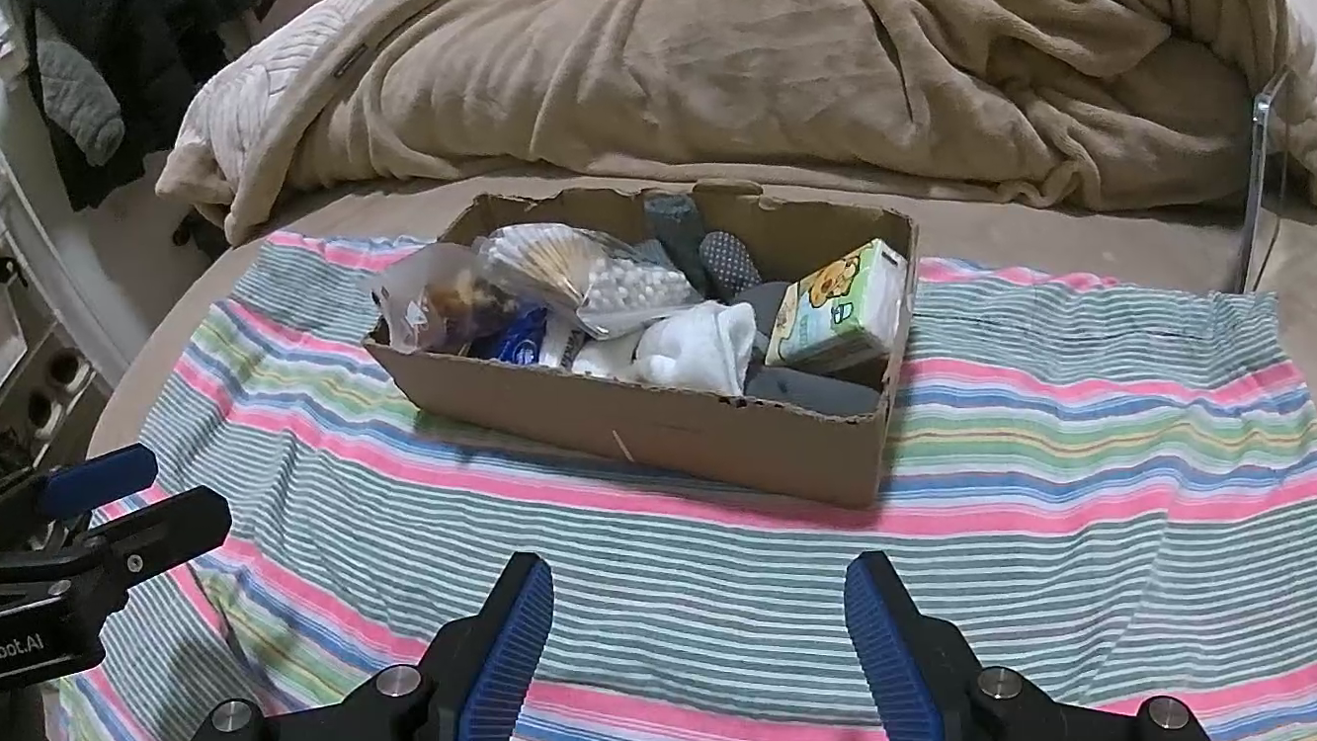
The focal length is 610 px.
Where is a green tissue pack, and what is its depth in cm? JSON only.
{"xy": [837, 320], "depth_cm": 23.3}
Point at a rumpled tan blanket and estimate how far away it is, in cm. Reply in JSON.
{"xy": [807, 14], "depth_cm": 39.6}
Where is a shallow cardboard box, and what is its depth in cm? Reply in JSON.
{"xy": [708, 439], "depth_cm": 23.7}
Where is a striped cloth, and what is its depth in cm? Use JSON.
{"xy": [1054, 508], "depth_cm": 22.6}
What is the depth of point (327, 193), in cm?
63.0
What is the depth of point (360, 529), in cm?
27.6
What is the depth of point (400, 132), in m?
0.527
